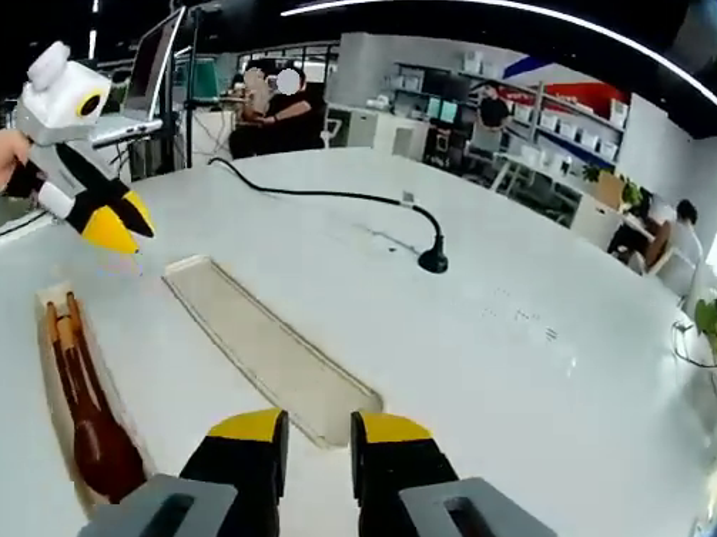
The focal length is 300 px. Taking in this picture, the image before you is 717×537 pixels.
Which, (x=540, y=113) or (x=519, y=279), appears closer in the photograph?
(x=519, y=279)

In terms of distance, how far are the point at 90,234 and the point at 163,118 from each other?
1.759 feet

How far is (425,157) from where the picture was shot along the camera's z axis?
3.76 m

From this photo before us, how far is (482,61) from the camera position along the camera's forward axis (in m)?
3.58

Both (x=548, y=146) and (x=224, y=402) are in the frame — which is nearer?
(x=224, y=402)

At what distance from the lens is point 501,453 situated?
163mm

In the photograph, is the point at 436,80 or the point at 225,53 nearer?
the point at 436,80

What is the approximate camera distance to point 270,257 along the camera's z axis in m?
0.31

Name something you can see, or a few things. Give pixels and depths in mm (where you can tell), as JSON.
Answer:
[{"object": "white table", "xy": [539, 405], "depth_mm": 202}, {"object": "case", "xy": [52, 376]}]

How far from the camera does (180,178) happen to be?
0.49m

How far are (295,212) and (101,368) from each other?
327 millimetres

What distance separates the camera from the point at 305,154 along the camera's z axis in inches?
29.33

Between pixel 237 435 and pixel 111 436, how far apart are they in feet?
0.34

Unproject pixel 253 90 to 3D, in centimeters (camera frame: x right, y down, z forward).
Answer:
(-85.1, -153.7, 212.6)

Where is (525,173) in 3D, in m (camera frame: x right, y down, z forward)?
(2.050, -1.148, 3.119)

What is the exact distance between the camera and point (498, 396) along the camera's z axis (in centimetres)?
20.7

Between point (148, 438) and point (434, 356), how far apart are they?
21.7cm

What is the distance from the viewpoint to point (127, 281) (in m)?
0.23
